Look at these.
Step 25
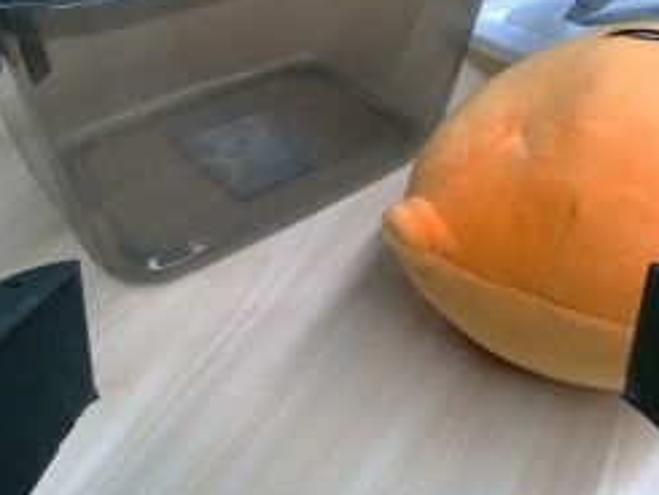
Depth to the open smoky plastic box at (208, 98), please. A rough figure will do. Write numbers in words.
twenty centimetres
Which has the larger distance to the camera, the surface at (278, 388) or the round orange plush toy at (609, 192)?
the surface at (278, 388)
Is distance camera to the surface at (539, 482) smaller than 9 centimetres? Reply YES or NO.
NO
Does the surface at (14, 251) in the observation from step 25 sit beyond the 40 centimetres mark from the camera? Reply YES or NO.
NO
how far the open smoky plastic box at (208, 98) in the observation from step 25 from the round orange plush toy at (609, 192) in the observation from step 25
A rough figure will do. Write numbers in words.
thirteen centimetres
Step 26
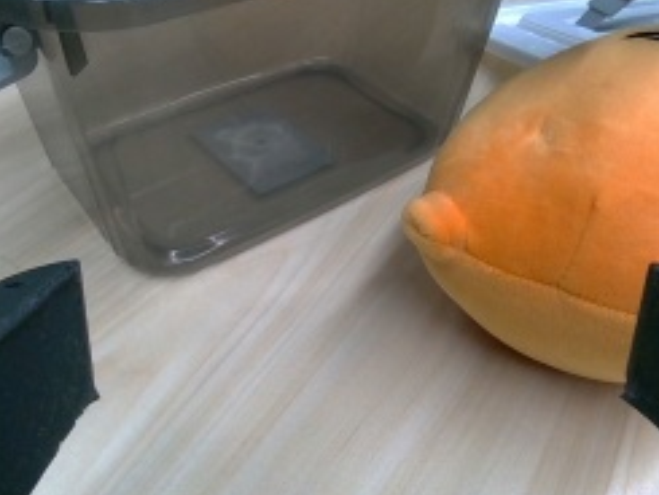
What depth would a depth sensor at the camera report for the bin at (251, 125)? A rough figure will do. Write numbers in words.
twenty-two centimetres
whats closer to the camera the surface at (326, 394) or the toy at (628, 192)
the toy at (628, 192)
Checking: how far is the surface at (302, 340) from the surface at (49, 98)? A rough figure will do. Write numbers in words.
thirteen centimetres
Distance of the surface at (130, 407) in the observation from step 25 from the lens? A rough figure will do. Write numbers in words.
twenty centimetres
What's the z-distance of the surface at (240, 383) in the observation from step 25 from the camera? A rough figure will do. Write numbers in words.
twenty-one centimetres
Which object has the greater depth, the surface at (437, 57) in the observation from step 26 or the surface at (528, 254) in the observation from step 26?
the surface at (437, 57) in the observation from step 26
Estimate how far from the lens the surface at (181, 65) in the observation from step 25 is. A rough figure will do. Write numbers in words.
eighteen centimetres
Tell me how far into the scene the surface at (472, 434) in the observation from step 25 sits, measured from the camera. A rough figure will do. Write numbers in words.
twenty centimetres
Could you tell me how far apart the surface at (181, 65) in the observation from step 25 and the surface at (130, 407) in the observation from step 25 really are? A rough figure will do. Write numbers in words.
twelve centimetres
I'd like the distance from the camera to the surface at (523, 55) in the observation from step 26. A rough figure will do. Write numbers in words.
thirty-six centimetres
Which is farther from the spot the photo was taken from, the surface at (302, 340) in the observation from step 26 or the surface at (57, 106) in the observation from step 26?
the surface at (302, 340) in the observation from step 26
